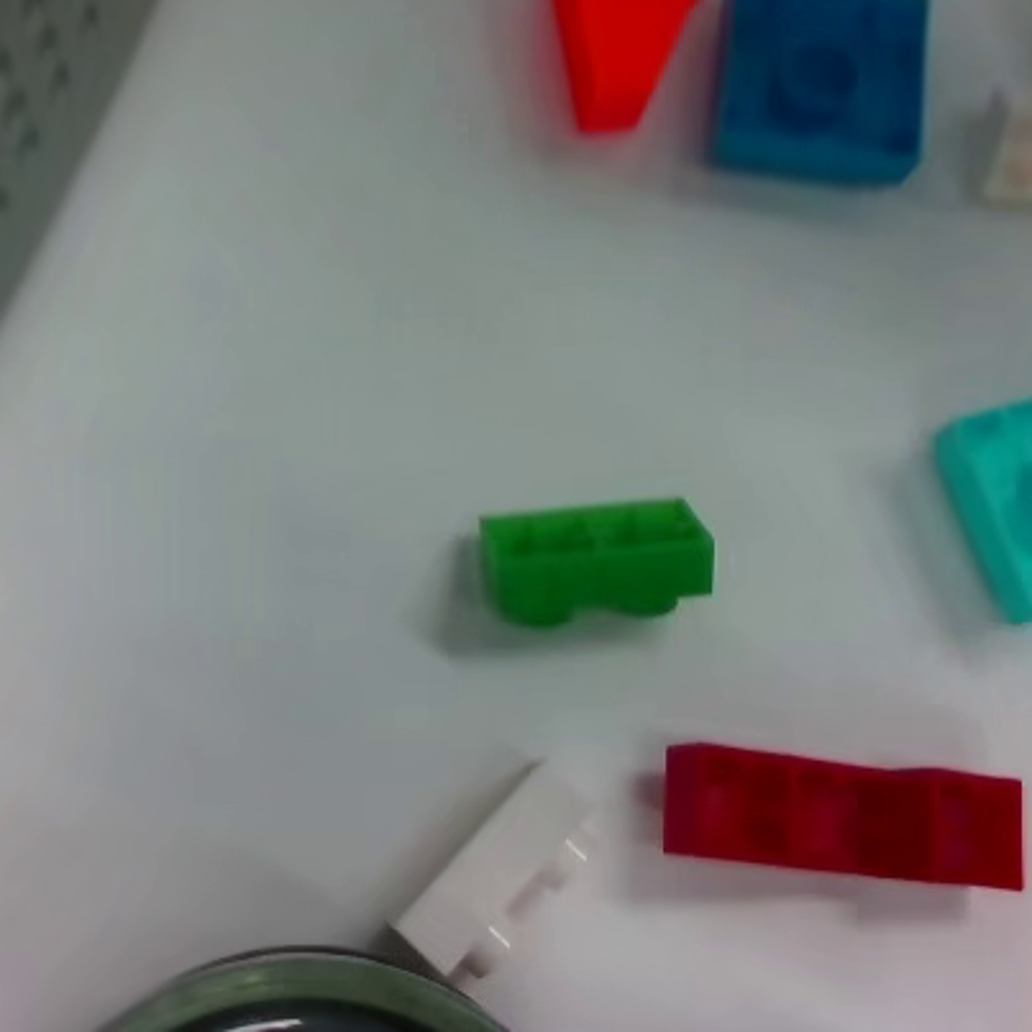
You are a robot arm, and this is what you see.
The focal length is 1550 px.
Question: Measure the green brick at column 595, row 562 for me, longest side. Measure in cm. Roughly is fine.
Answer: about 3cm

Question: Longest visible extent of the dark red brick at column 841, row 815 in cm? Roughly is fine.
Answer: about 5cm

